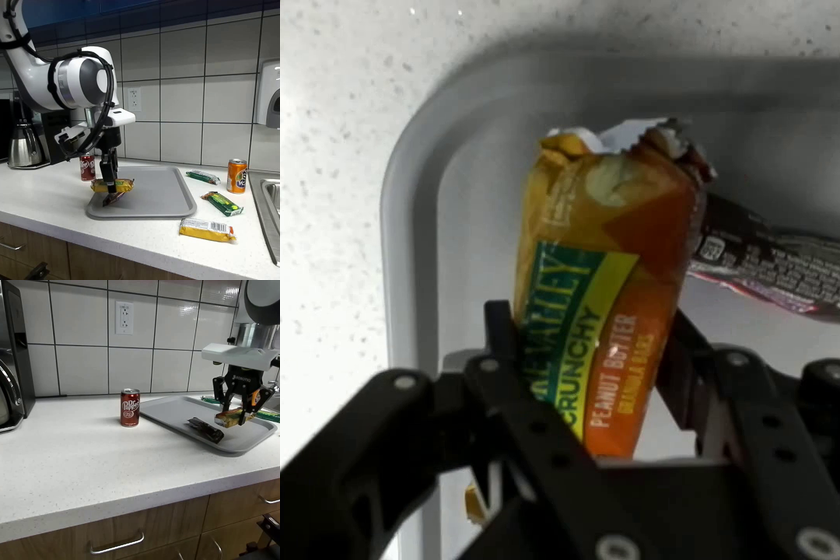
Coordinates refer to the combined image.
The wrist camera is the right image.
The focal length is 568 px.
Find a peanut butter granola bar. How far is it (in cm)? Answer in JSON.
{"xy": [608, 295], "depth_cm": 13.9}
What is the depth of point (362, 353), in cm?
24.4
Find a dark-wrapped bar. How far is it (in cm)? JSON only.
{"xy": [794, 272], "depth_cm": 20.0}
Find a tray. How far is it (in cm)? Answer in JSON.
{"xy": [411, 234], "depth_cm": 20.6}
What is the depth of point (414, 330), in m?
0.222
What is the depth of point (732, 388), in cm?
10.9
